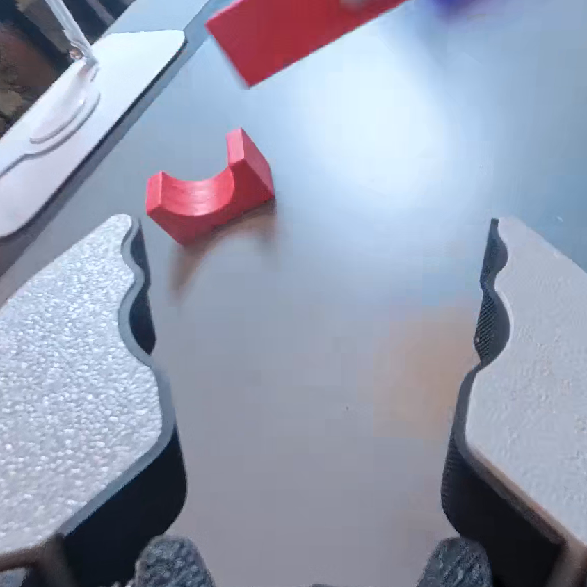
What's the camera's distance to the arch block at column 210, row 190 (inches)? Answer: approximately 12.0 in
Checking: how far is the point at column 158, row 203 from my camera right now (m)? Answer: approximately 0.287 m
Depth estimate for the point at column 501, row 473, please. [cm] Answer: approximately 6.9 cm
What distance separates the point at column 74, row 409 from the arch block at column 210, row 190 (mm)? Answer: approximately 238 mm
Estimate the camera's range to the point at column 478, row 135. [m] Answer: approximately 0.243 m
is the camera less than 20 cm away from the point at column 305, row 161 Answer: no
